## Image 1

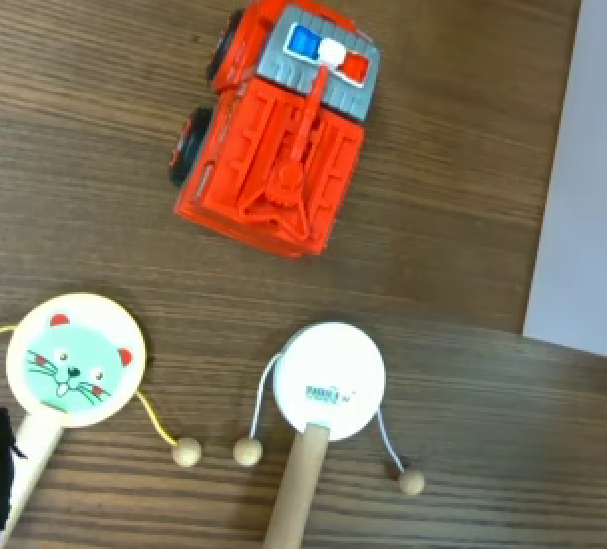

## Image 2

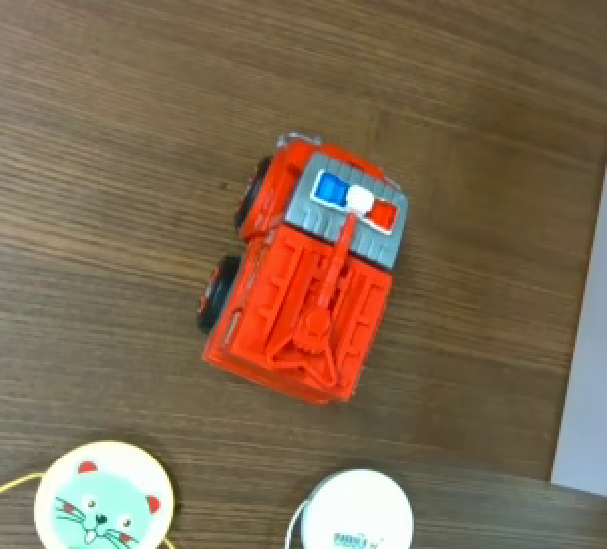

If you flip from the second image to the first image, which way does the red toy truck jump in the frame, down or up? Up
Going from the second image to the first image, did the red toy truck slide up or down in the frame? Up
